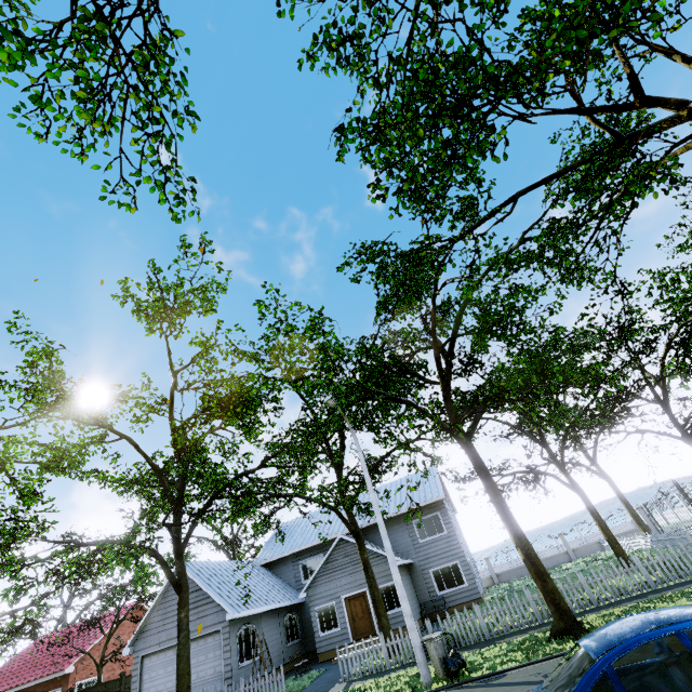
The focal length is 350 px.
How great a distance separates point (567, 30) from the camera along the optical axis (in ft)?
10.4

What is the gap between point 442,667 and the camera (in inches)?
399

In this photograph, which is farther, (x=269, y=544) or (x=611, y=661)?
(x=269, y=544)

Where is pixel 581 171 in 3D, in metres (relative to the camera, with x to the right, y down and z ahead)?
(8.97, -6.66, 13.20)

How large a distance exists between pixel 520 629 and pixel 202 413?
15944mm

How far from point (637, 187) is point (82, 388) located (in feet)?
62.7

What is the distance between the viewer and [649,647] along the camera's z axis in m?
7.73

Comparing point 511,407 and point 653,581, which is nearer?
point 511,407

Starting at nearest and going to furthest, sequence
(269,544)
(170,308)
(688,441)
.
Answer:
(170,308), (688,441), (269,544)

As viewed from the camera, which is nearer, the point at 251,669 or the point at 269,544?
the point at 251,669

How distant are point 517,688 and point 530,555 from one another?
4039 millimetres

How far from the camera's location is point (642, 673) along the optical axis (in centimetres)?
438

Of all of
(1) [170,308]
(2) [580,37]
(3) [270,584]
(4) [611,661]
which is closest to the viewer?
(2) [580,37]

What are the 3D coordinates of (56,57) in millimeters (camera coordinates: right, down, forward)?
(-3438, -3426, 4113)

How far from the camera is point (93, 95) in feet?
15.1

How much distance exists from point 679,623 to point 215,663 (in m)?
21.3

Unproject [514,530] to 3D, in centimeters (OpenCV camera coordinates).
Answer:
(568, 623, 1170)

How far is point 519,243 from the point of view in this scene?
14.1 m

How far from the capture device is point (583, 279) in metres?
8.98

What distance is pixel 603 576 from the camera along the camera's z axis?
12586mm

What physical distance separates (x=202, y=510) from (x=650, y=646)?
15083 mm

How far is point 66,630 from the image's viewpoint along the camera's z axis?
95.1ft

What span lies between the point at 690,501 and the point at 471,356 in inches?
1121
